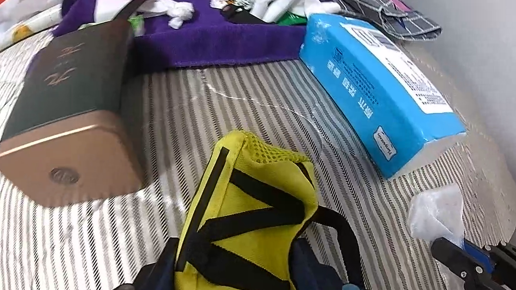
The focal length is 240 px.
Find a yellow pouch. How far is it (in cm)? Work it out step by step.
Position in the image: (255, 198)
Edge pixels: (185, 222), (292, 241)
Size in the image = √((292 − 185)² + (241 − 222)²) = 109 px
True size ≈ 5.0 cm
Distance = focal length × true size ÷ size in the image = 240 × 5.0 ÷ 109 = 11.0 cm
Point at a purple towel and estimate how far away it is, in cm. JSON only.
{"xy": [207, 40], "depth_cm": 18.0}
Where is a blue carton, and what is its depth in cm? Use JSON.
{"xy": [402, 118], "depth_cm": 12.8}
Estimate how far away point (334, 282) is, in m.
0.08
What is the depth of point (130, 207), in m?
0.14
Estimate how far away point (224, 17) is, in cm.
25.0
